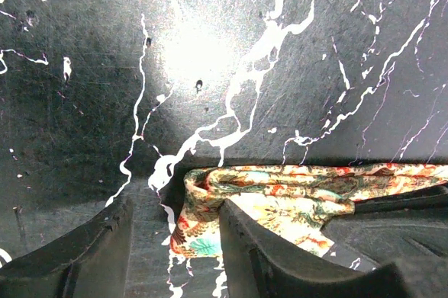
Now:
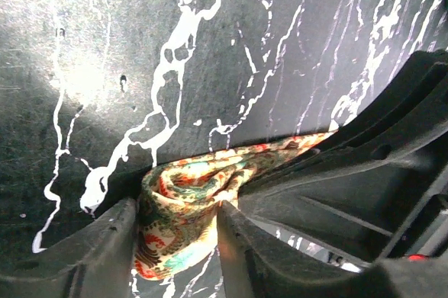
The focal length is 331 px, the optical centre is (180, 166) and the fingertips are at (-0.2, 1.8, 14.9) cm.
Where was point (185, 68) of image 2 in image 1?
[264, 78]
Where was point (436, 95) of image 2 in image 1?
out of view
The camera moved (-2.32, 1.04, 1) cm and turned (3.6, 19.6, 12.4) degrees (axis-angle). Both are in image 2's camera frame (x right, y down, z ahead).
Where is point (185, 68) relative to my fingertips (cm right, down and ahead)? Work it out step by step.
Same point in image 1: (264, 78)
Lens distortion: small
With the camera's turn undone = (264, 78) rotated by (-3.6, -19.6, -12.4) degrees = (131, 98)
Disparity in x = 131 − 185 = -54 px
Pixels from centre = 131 − 180 = -49 px
Depth = (focal length × move right − pixels from centre × move ahead) / disparity = (331 × (-2.32) − (-49) × 1) / (-54) = (-767.92 − (-49)) / (-54) = -718.92 / (-54) = 13.3 cm
Right of the camera = (x − centre x) × depth / focal length = (185 − 180) × 13.3 / 331 = 0.2 cm
Down from the camera = (y − centre y) × depth / focal length = (68 − 166) × 13.3 / 331 = -3.9 cm
From the fingertips = (right, down, depth) − fingertips = (0.2, -3.9, 13.3) − (-0.2, 1.8, 14.9) = (0.4, -5.7, -1.6) cm
Between the fingers? no
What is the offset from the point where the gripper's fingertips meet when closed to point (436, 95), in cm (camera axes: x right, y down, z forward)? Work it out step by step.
Same point in image 1: out of view, so can't triangulate
Depth by eye ≈ 13.6 cm
Right of the camera ≈ 10.7 cm
Down from the camera ≈ -3.0 cm
From the fingertips = (right, down, depth) − fingertips = (10.7, -3.0, 13.6) − (-0.2, 1.8, 14.9) = (10.9, -4.8, -1.3) cm
Between the fingers? no
